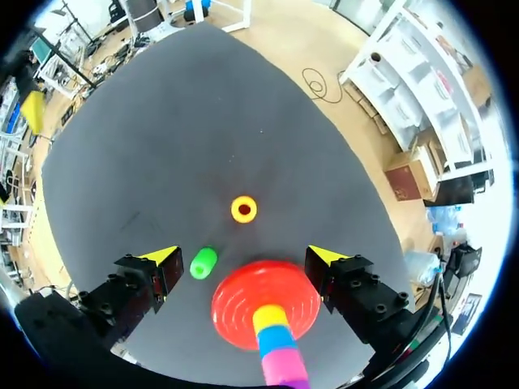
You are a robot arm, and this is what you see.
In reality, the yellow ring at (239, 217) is 1.2 inches wide.
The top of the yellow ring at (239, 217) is 2.0 inches above the tabletop.
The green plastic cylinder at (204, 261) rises 2.1 inches from the tabletop.
